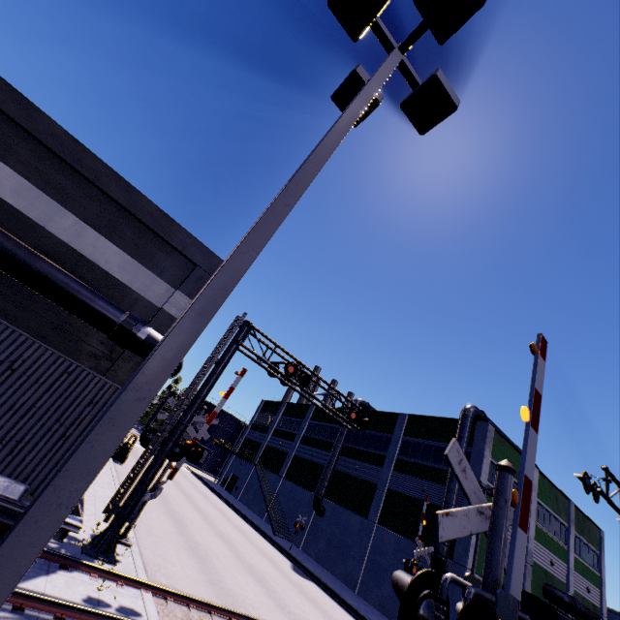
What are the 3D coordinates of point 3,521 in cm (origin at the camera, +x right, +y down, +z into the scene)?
(-593, 410, 600)

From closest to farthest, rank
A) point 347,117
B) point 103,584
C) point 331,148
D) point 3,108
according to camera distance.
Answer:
1. point 331,148
2. point 347,117
3. point 103,584
4. point 3,108

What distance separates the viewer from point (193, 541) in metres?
16.4

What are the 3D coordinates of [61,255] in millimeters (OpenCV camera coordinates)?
(-9036, -1990, 11273)

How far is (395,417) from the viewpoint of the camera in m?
32.3

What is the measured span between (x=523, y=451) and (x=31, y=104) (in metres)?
17.7

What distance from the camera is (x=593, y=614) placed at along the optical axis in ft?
84.7

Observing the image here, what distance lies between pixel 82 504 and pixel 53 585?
1.58 metres

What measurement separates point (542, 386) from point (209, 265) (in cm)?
1281

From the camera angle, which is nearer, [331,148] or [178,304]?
[331,148]

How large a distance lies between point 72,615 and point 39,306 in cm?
888

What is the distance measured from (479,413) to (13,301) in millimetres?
29953

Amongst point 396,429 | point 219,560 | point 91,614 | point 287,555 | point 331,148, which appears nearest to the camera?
point 331,148

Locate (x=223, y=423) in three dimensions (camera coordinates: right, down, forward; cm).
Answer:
(-1961, 2575, 7012)

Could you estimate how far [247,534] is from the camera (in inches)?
1012

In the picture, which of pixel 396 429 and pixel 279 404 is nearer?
pixel 396 429

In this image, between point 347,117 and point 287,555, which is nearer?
point 347,117

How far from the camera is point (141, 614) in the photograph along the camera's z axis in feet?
25.2

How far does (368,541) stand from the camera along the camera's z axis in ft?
84.8

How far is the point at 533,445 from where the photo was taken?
13.7 ft

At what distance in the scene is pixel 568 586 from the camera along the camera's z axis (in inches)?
1069

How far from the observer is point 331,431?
38.3m

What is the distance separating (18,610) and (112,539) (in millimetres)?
4055
